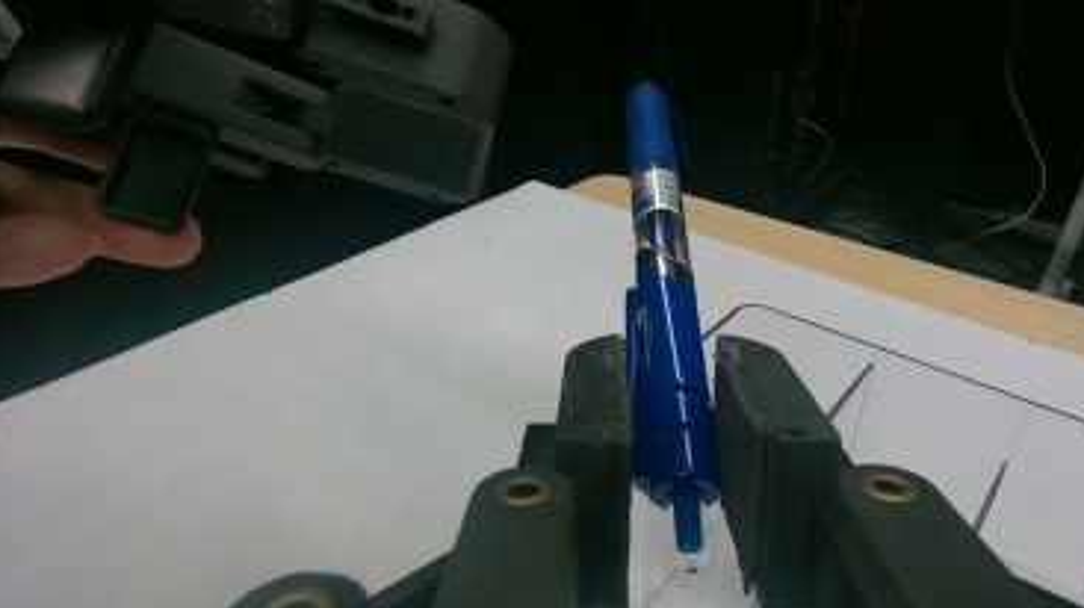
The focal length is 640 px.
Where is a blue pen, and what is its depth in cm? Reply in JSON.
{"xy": [671, 417], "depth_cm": 8.9}
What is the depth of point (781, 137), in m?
1.728
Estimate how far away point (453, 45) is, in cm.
13.3
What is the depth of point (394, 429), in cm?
31.2
